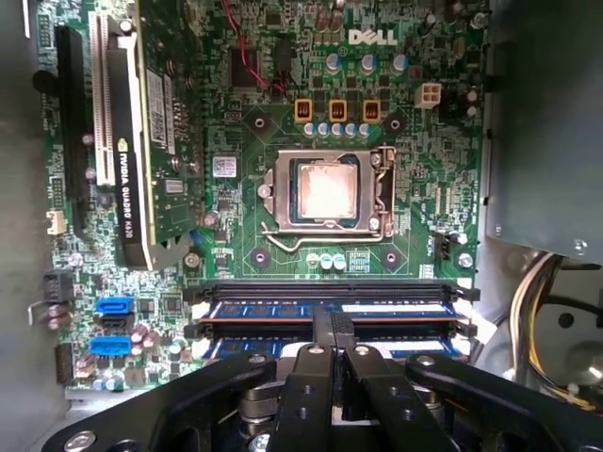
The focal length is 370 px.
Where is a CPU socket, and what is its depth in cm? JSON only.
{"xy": [317, 192], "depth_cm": 20.6}
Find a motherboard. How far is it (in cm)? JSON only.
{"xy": [258, 140], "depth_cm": 20.7}
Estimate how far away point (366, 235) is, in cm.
21.2
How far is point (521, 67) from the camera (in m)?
0.189
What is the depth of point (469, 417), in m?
0.096
